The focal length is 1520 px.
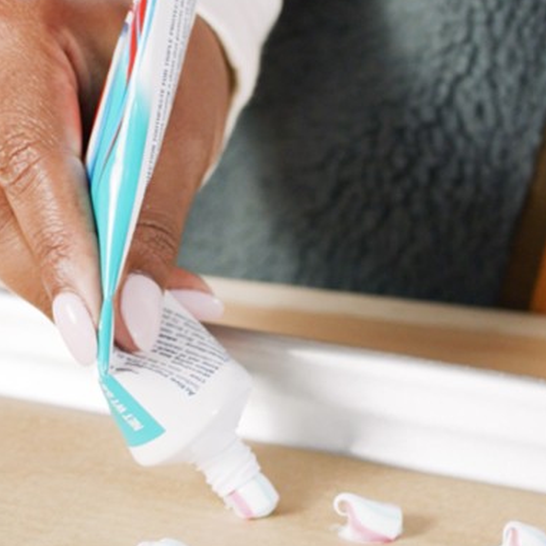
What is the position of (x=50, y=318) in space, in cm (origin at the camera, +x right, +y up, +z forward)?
(-7, -1, 48)

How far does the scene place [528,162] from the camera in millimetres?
677

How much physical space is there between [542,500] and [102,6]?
217 mm

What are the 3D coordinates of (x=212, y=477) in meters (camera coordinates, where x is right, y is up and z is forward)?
(-0.02, -0.06, 0.45)

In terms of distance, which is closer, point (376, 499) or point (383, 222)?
point (376, 499)

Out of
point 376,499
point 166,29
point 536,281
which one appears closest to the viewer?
point 166,29

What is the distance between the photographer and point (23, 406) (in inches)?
19.9

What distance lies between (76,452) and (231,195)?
29 centimetres

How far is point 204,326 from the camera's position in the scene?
49cm

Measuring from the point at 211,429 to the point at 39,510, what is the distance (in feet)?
0.19

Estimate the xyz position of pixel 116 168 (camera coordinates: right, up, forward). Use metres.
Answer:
(-0.04, 0.03, 0.41)

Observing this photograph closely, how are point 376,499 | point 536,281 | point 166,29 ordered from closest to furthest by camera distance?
point 166,29 < point 376,499 < point 536,281

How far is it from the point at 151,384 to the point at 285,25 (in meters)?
0.34

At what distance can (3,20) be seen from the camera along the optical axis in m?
0.49

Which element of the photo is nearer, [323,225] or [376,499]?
[376,499]

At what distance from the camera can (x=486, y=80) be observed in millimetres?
679

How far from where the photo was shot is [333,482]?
47cm

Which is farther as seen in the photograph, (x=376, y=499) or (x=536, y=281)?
(x=536, y=281)

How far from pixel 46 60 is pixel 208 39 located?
98 mm

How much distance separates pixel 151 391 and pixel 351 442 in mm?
85

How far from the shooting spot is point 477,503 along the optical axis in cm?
46

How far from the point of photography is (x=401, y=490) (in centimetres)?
47

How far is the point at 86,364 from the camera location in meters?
0.44
